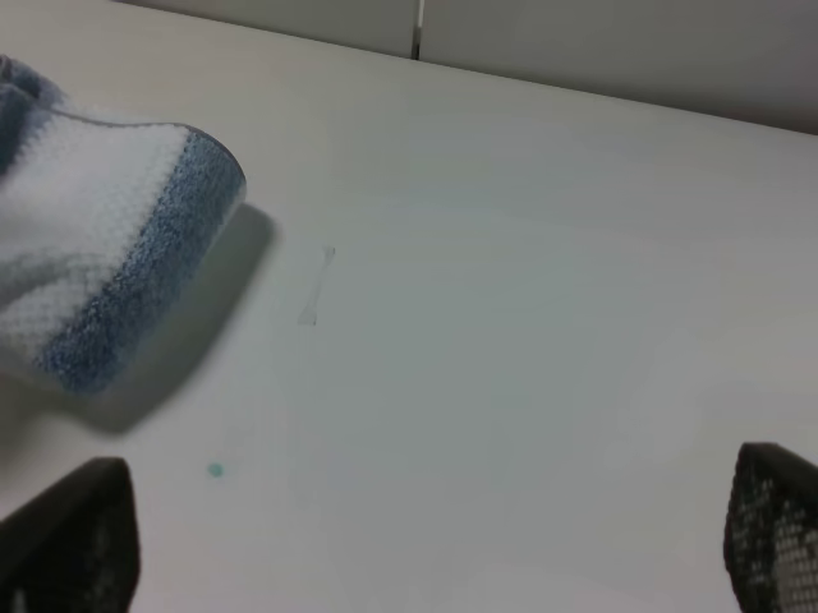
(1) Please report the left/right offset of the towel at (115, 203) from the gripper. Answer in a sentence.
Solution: To line the gripper up with the towel at (115, 203), it needs to move 160 millimetres to the left.
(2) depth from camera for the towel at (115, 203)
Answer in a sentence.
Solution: The towel at (115, 203) lies at roughly 422 millimetres from the camera.
